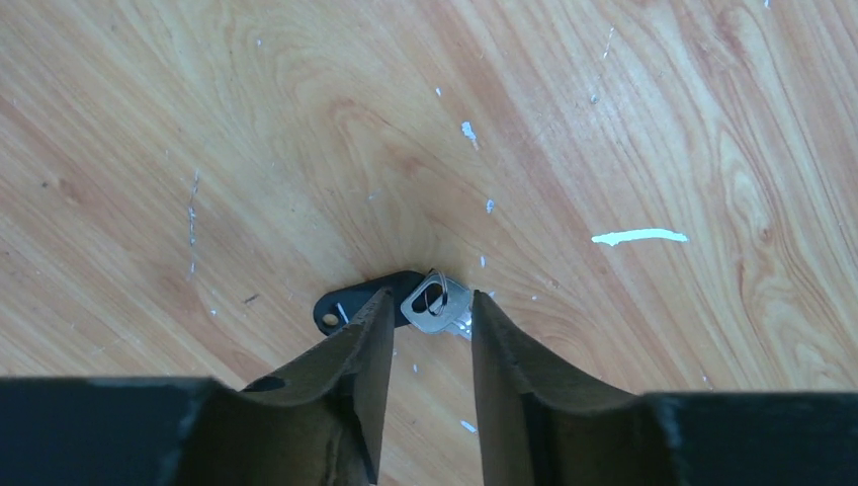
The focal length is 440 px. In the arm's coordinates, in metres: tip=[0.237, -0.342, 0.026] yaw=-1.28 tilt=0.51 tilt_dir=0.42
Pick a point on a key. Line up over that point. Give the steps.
Key: at (436, 306)
Where the gripper would land: (434, 285)
Offset right in the image ≈ 0.001 m
Offset up in the image ≈ -0.007 m
Image right, in the arm's axes = (cos(yaw), sin(yaw)) = (cos(-1.28), sin(-1.28)) = (0.287, -0.958)
Image up, in the arm's axes = (-sin(yaw), cos(yaw)) = (0.958, 0.287)
Move = offset right × image right + offset up × image up = 0.001 × (0.287, -0.958) + (-0.007) × (0.958, 0.287) = (-0.006, -0.003) m
Goal = tip + move = (0.237, -0.342) + (-0.006, -0.003) = (0.231, -0.345) m
Length of the move = √((-0.006)² + (-0.003)²) = 0.007 m
Lined up to begin with (within 0.02 m)? 0.007 < 0.02, so yes
